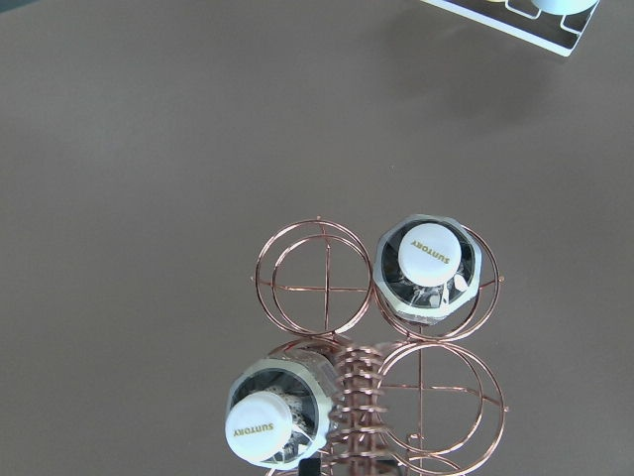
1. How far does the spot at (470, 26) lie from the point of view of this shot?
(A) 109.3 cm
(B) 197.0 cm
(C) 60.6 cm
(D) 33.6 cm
C
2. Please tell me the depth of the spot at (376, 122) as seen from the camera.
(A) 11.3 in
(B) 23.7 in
B
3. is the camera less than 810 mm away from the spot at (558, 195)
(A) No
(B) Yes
B
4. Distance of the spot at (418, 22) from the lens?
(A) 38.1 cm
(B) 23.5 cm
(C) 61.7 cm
C
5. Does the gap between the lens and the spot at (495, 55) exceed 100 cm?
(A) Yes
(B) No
B
